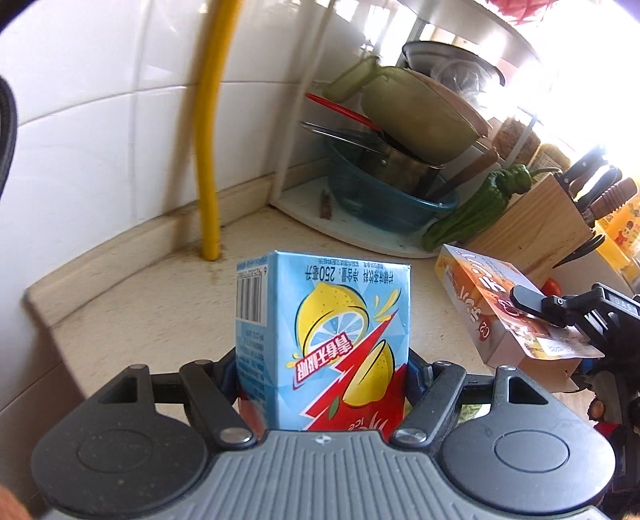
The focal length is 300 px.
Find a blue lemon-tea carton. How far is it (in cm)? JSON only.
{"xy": [332, 340], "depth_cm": 9.4}
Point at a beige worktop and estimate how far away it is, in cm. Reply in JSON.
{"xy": [160, 312], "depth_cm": 23.4}
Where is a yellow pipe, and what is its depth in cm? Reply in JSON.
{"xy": [208, 160], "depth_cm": 23.6}
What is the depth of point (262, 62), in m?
0.229
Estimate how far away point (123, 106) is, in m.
0.152
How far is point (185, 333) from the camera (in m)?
0.230
